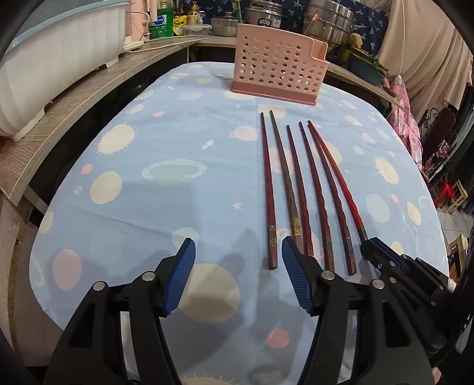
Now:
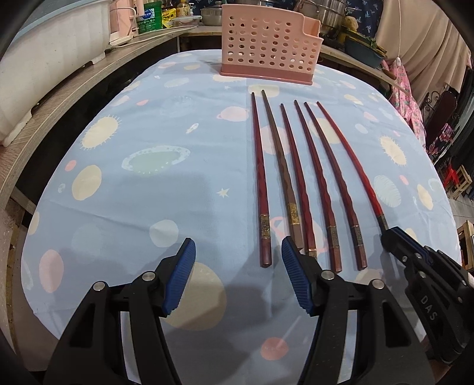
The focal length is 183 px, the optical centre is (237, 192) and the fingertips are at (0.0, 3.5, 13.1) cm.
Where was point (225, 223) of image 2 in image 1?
[239, 233]
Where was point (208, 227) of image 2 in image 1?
[224, 235]
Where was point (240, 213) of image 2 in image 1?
[251, 224]
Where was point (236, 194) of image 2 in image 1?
[248, 208]
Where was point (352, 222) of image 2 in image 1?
[344, 235]
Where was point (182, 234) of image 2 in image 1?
[201, 240]
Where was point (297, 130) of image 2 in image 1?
[300, 151]
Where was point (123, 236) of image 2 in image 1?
[145, 240]
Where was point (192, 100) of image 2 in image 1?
[205, 116]
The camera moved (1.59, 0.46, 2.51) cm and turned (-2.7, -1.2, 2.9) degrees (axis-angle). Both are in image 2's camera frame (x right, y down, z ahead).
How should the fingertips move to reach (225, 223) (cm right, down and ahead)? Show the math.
Same point in image 1: (239, 233)
Lens distortion: small
Without the rotation = (239, 233) rotated by (2.7, 1.2, -2.9) degrees = (245, 224)
Parallax in x = 245 − 225 = 20 px
Pixels from centre = 245 − 237 = 8 px
Depth = (focal length × move right − pixels from centre × move ahead) / parallax = (183 × 1.59 − 8 × 2.51) / 20 = (290.97 − 20.08) / 20 = 270.89 / 20 = 13.5 cm
Right of the camera = (x − centre x) × depth / focal length = (225 − 237) × 13.5 / 183 = -0.9 cm
Down from the camera = (y − centre y) × depth / focal length = (223 − 192) × 13.5 / 183 = 2.3 cm
From the fingertips = (right, down, depth) − fingertips = (-0.9, 2.3, 13.5) − (0.0, 3.5, 13.1) = (-0.9, -1.2, 0.4) cm
Between the fingers? maybe
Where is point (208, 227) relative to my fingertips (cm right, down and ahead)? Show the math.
Same point in image 1: (224, 235)
Lens distortion: small
Without the rotation = (224, 235) rotated by (2.7, 1.2, -2.9) degrees = (230, 226)
Parallax in x = 230 − 208 = 22 px
Pixels from centre = 230 − 237 = -7 px
Depth = (focal length × move right − pixels from centre × move ahead) / parallax = (183 × 1.59 − (-7) × 2.51) / 22 = (290.97 − (-17.57)) / 22 = 308.54 / 22 = 14.0 cm
Right of the camera = (x − centre x) × depth / focal length = (208 − 237) × 14.0 / 183 = -2.2 cm
Down from the camera = (y − centre y) × depth / focal length = (227 − 192) × 14.0 / 183 = 2.7 cm
From the fingertips = (right, down, depth) − fingertips = (-2.2, 2.7, 14.0) − (0.0, 3.5, 13.1) = (-2.2, -0.8, 0.9) cm
Between the fingers? maybe
